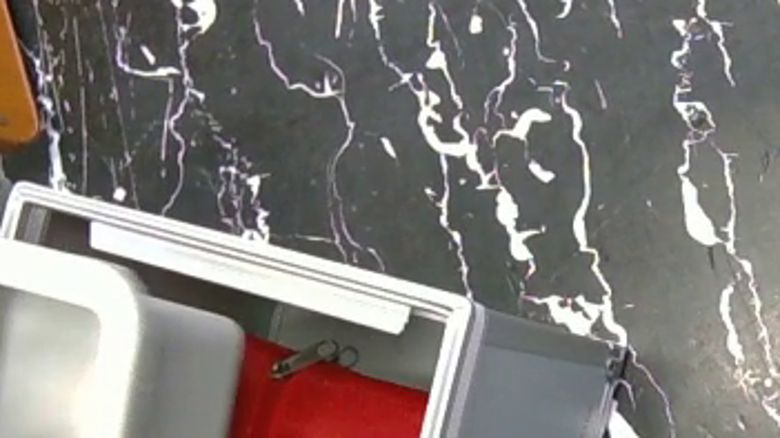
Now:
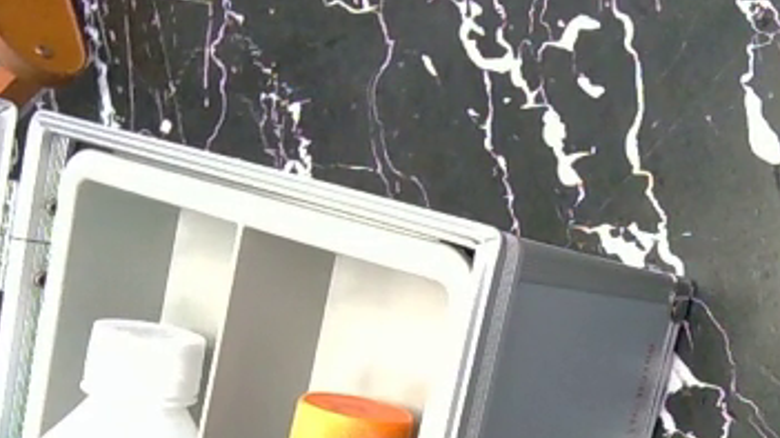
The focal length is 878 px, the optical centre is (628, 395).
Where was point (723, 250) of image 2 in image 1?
[662, 320]
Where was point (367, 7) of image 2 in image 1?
[329, 92]
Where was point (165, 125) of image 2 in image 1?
[119, 193]
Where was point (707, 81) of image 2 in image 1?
[648, 170]
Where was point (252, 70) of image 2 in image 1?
[211, 144]
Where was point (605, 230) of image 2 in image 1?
[554, 301]
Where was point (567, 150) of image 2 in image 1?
[519, 228]
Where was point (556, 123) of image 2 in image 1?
[509, 203]
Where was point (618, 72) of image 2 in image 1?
[567, 160]
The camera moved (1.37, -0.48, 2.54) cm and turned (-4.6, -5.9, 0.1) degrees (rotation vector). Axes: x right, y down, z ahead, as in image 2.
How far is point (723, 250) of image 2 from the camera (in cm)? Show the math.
In image 1: (662, 320)
Lens distortion: small
Corrected for the turn = (662, 320) rotated by (4.6, 5.9, -0.1) degrees = (754, 247)
Shift in x = 754 - 723 = 31 px
Pixels from centre = 754 - 628 = 126 px
Depth = (focal length * move right - pixels from centre * move ahead) / shift = (878 * 1.37 - 126 * 2.54) / 31 = (1202.86 - 320.04) / 31 = 882.82 / 31 = 28.5 cm
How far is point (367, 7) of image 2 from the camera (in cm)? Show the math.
In image 1: (329, 92)
Lens distortion: small
Corrected for the turn = (329, 92) rotated by (4.6, 5.9, -0.1) degrees = (419, 21)
Shift in x = 419 - 367 = 52 px
Pixels from centre = 419 - 628 = -209 px
Depth = (focal length * move right - pixels from centre * move ahead) / shift = (878 * 1.37 - (-209) * 2.54) / 52 = (1202.86 - (-530.86)) / 52 = 1733.72 / 52 = 33.3 cm
